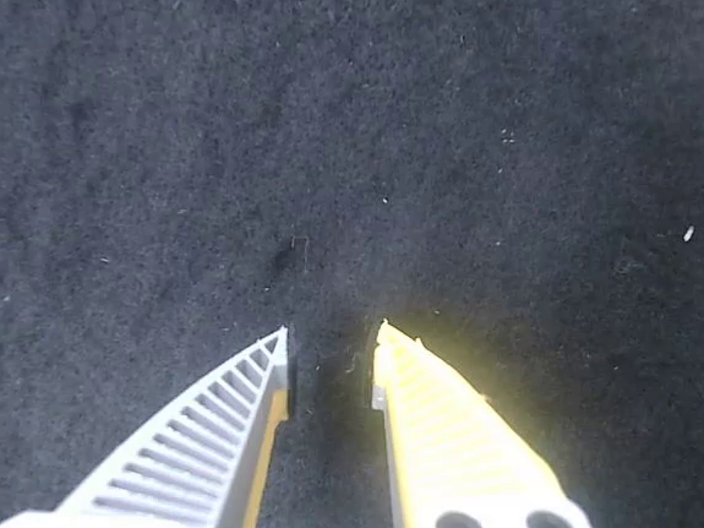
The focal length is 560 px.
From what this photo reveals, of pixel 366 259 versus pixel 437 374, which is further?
pixel 366 259

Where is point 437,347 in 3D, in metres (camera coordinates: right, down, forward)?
(0.021, 0.021, 0.139)

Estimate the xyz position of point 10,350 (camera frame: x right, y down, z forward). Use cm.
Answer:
(-8.6, 2.2, 14.1)

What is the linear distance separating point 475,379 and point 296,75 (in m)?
0.088

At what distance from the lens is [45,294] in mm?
141

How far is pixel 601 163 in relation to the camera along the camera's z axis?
0.139 m

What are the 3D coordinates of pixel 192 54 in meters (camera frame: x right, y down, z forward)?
(-0.040, -0.053, 0.142)

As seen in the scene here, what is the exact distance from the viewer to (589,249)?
13.9cm

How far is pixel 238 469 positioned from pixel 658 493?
10.9 cm

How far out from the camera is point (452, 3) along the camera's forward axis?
14.1 centimetres

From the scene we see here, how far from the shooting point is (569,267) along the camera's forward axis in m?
0.139

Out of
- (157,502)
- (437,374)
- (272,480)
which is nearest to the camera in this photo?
(157,502)

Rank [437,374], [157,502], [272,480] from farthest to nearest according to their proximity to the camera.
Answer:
[272,480] > [437,374] > [157,502]

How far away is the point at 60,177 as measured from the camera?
0.465 feet

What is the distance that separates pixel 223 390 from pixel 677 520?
11.6cm

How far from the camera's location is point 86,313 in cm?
14.0

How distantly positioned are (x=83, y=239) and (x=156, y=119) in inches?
1.39

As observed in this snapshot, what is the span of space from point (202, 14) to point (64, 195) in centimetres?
5.8

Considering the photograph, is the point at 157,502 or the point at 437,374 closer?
the point at 157,502

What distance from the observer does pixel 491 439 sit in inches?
3.59

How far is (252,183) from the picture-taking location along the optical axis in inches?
5.52

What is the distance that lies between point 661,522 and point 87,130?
173 mm

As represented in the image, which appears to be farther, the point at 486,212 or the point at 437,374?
the point at 486,212
